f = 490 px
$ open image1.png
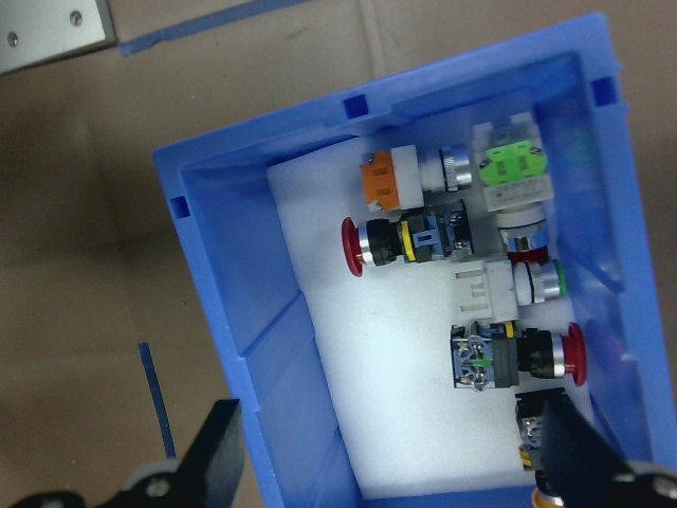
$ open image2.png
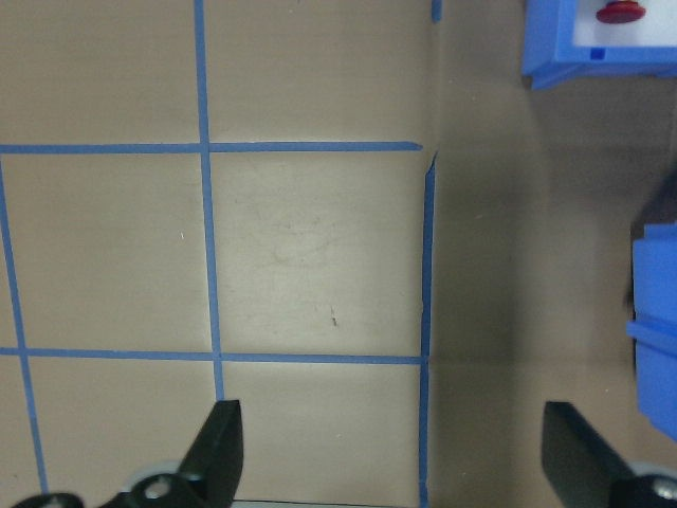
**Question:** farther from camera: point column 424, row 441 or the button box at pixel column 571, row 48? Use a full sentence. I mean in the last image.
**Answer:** Between the button box at pixel column 571, row 48 and point column 424, row 441, the one that lies farther from the camera is point column 424, row 441.

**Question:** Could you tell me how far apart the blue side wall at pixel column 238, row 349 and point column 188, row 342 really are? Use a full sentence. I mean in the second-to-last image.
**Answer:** As the crow flies, the blue side wall at pixel column 238, row 349 to point column 188, row 342 is 6.7 inches.

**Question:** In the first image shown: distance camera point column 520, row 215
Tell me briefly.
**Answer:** The depth of point column 520, row 215 is 10.9 inches.

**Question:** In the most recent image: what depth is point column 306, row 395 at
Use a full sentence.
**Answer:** Point column 306, row 395 lies at roughly 22.3 inches from the camera.

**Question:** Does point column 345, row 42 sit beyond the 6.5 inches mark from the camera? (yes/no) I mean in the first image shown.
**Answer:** yes

